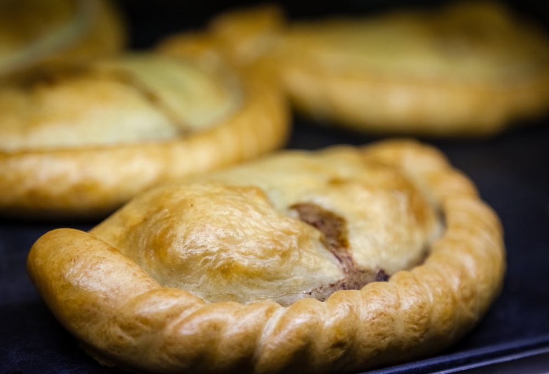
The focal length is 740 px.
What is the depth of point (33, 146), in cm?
35.9
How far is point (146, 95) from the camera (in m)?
0.403
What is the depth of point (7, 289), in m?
0.316
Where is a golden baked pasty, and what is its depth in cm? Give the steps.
Position in the image: (281, 266)
Endpoints: (40, 292), (502, 239)
Apparent size = √((502 - 40)² + (292 - 239)²) = 465 px
Real size ≈ 18.5 cm
Distance from the camera = focal length · real size / apparent size = 740 · 18.5 / 465 = 29.4 cm
